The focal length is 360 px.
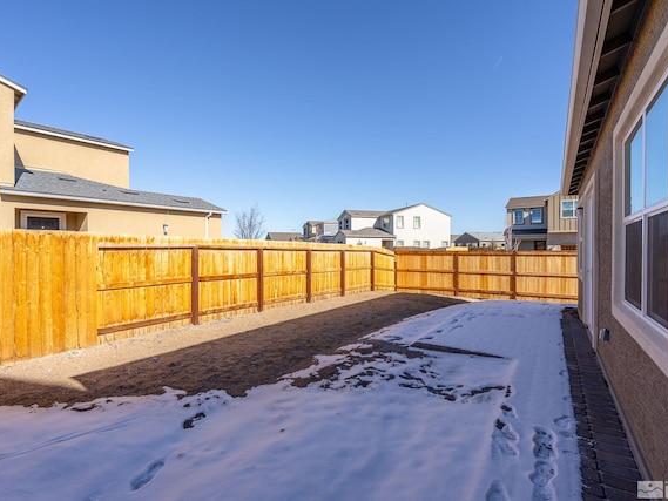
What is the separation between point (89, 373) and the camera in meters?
4.95

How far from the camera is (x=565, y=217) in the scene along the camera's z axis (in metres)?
24.9

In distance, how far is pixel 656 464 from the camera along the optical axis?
2.18 m

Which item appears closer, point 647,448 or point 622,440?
point 647,448

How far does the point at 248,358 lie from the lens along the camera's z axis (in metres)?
5.53

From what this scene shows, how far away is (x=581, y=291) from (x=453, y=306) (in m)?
3.71

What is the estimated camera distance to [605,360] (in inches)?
173

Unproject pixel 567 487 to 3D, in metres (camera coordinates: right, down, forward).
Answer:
(1.49, 1.52, 2.28)

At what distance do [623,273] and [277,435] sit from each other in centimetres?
348

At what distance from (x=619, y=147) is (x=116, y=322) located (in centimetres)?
788

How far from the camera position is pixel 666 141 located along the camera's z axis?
2.19m

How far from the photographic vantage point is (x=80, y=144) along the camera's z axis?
14.5 m

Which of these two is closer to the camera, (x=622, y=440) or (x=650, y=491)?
(x=650, y=491)

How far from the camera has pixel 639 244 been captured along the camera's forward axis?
2860 millimetres

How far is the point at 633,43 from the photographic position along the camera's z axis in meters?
3.10

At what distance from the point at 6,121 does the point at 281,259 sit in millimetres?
8425

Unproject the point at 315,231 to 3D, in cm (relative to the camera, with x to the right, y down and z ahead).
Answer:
(-279, -276, 5246)

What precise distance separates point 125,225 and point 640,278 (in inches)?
535

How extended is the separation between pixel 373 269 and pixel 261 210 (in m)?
32.0

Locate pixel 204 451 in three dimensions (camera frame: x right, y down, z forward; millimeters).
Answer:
(-1014, 1576, 2793)

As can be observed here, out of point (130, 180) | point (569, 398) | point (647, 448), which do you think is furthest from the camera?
point (130, 180)

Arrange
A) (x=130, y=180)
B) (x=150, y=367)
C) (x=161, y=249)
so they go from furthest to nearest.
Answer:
(x=130, y=180)
(x=161, y=249)
(x=150, y=367)

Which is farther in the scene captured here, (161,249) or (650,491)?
(161,249)
